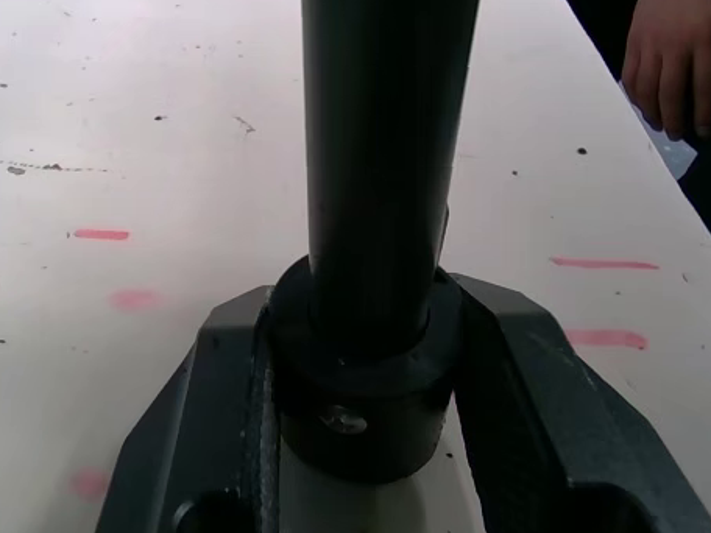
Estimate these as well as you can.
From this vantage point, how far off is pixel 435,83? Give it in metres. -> 0.059 metres.
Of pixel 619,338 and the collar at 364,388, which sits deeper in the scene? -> Pixel 619,338.
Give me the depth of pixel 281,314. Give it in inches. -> 3.3 inches.
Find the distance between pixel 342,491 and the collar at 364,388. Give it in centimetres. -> 2.6 centimetres.
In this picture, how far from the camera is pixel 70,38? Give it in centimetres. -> 17.0 centimetres.
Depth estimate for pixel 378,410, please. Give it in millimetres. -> 77 millimetres.
